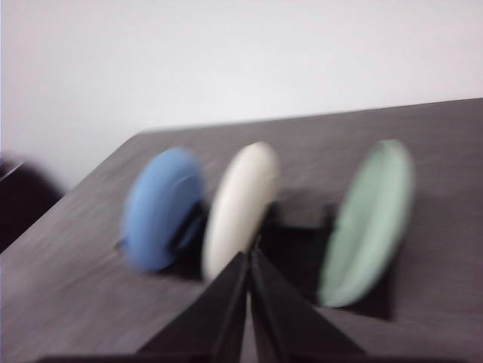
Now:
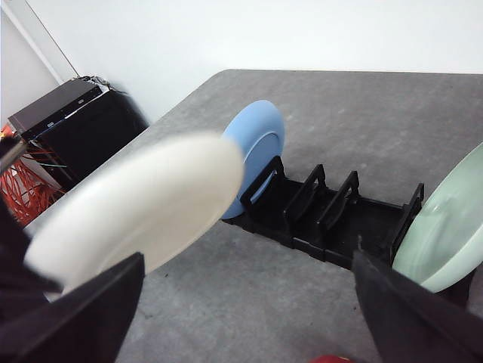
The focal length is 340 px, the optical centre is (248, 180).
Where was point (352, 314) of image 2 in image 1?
hidden
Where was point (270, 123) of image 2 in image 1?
[186, 168]
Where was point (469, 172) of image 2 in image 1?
[366, 187]
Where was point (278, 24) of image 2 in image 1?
[187, 84]
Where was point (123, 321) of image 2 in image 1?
on the gripper
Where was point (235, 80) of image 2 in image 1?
[153, 139]
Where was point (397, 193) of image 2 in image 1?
[313, 219]
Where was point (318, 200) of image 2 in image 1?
hidden
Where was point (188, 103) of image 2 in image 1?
[106, 167]
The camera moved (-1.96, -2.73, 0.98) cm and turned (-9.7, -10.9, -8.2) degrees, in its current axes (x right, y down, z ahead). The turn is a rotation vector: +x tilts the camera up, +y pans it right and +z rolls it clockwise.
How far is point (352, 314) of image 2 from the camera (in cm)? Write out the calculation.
Same point in image 1: hidden, so can't triangulate
Depth ~ 41.0 cm
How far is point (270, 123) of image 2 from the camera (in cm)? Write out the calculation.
Same point in image 1: (186, 168)
Lens distortion: small
Without the rotation = (186, 168) rotated by (9.7, 10.9, 8.2) degrees = (257, 106)
Parallax in y = 106 - 123 = -17 px
Pixels from centre = 106 - 180 = -74 px
Depth = (focal length * move down - pixels from centre * move ahead) / parallax = (340 * (-2.73) - (-74) * 0.98) / (-17) = (-928.2 - (-72.52)) / (-17) = -855.68 / (-17) = 50.3 cm
